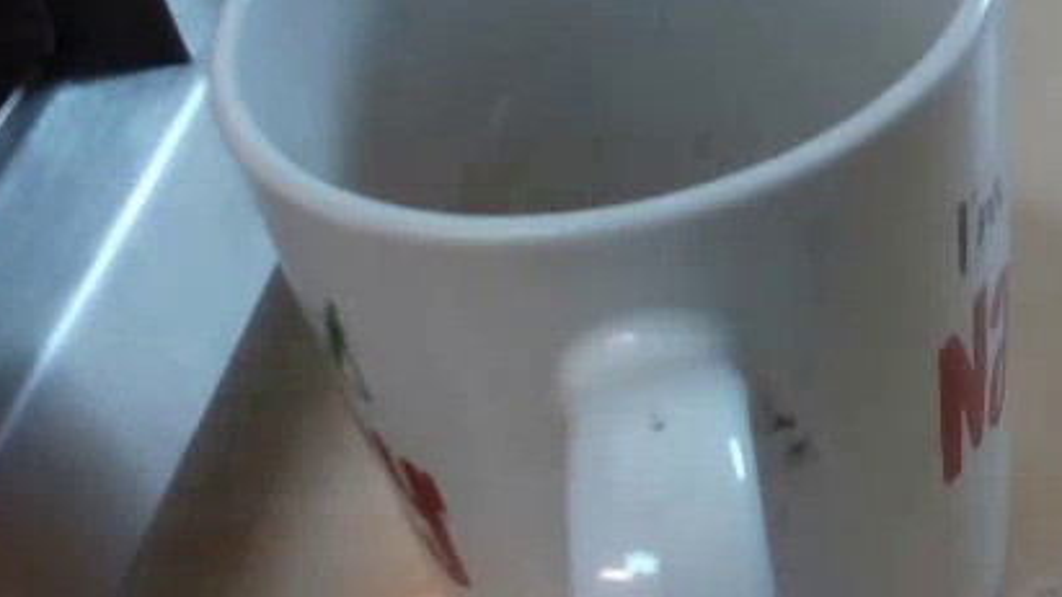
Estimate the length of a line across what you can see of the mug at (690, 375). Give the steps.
True size ~ 7.5 cm
Endpoints: (411, 515), (1005, 218)
Size in the image = sqrt((1005 - 411)**2 + (515 - 218)**2) = 664 px
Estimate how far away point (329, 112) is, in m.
0.179
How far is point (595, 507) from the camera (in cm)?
13.5
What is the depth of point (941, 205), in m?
0.154
